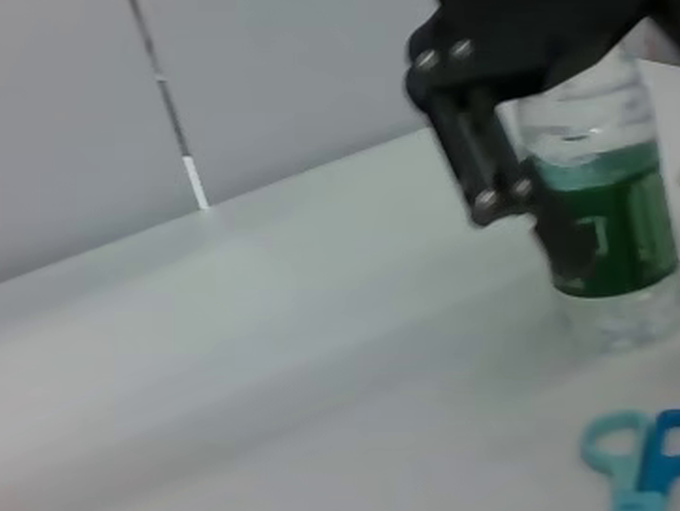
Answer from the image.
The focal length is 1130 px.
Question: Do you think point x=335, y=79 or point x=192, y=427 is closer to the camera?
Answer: Point x=192, y=427.

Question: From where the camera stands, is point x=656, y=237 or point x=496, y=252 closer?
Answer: Point x=656, y=237.

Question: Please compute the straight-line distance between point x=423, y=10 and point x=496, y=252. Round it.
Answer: 33 cm.

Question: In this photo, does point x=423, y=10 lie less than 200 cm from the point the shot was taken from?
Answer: Yes.

